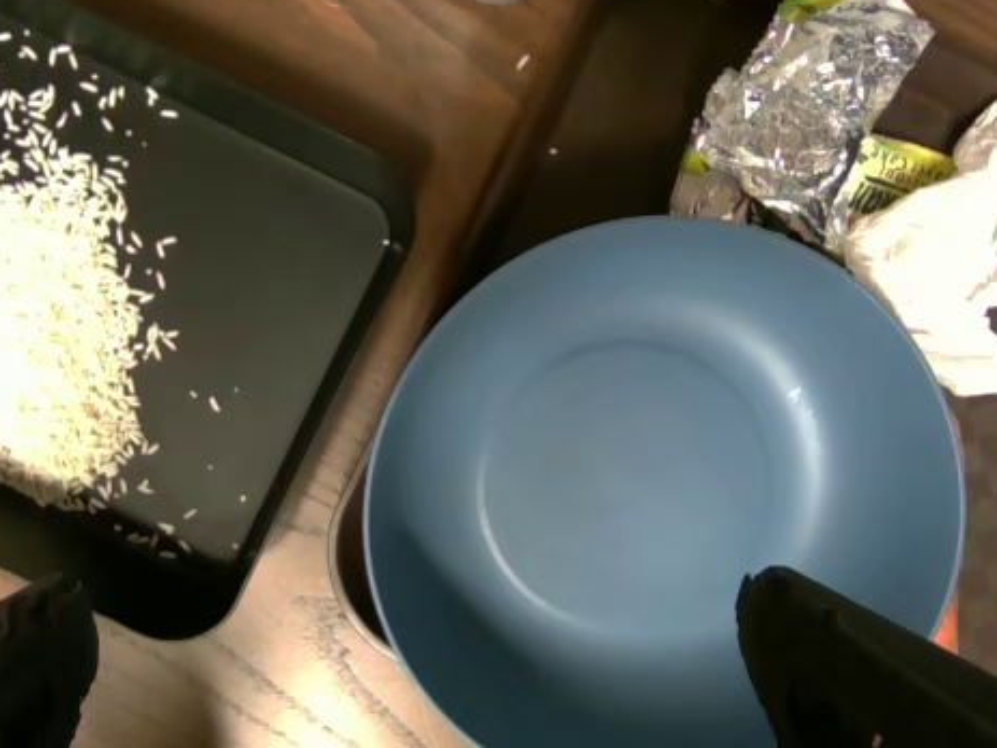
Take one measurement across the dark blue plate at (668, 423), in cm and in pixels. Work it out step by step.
True size ≈ 19.8 cm
Edge pixels: (369, 480), (961, 485)
Apparent size = sqrt((961 - 369)^2 + (485 - 480)^2) = 592 px
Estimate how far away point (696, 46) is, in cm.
26.9
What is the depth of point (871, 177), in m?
0.259
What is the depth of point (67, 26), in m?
0.263
